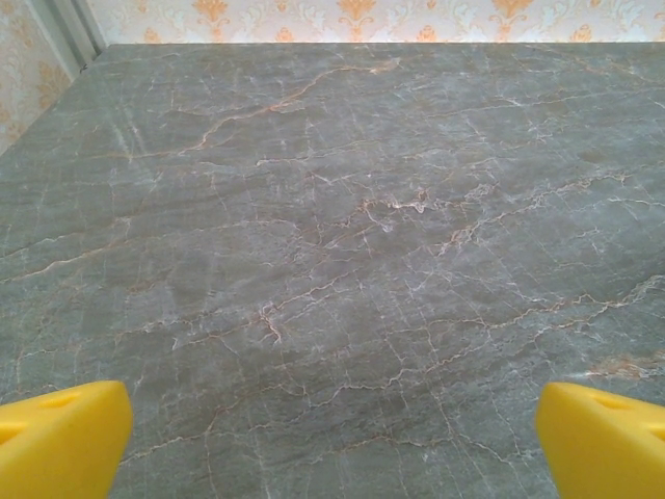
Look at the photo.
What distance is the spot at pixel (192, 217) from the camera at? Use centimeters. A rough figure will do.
24 centimeters
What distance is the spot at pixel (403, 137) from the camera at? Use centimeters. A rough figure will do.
28 centimeters
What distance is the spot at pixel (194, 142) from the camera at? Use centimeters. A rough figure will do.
29 centimeters
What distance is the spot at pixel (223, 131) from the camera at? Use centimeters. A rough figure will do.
30 centimeters
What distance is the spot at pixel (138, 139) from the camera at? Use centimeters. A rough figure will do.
30 centimeters
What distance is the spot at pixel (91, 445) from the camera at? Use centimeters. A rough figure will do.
8 centimeters
